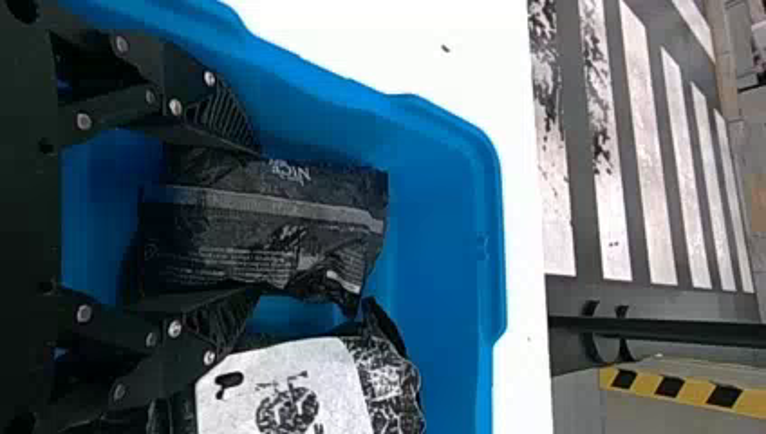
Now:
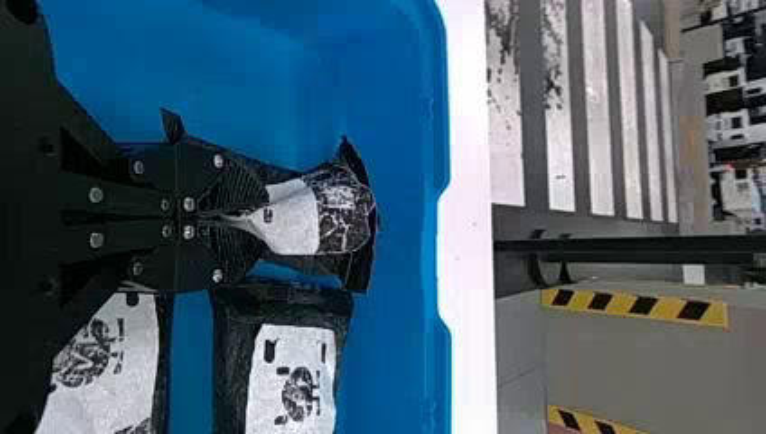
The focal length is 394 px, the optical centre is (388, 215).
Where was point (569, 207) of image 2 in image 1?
[626, 275]
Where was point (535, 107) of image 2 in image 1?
[584, 173]
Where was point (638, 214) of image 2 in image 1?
[706, 283]
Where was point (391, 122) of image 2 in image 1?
[443, 259]
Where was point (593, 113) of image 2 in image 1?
[646, 176]
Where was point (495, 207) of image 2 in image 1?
[545, 279]
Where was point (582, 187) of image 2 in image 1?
[639, 254]
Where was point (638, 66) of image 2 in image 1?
[692, 126]
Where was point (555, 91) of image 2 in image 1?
[604, 156]
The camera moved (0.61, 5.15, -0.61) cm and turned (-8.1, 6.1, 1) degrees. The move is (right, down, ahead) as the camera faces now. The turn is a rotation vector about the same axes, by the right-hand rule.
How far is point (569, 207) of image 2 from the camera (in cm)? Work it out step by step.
Match in image 1: (626, 275)
Lens distortion: small
Corrected for the turn = (626, 275) rotated by (8.1, -6.1, -1) degrees = (570, 214)
Disparity in y = 214 - 207 = 7 px, too small to triangulate
Depth by eye ≈ 256.3 cm
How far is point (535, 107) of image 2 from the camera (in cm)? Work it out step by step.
Match in image 1: (584, 173)
Lens distortion: small
Corrected for the turn = (584, 173) rotated by (8.1, -6.1, -1) degrees = (537, 116)
Disparity in y = 116 - 107 = 9 px, too small to triangulate
Depth by eye ≈ 229.0 cm
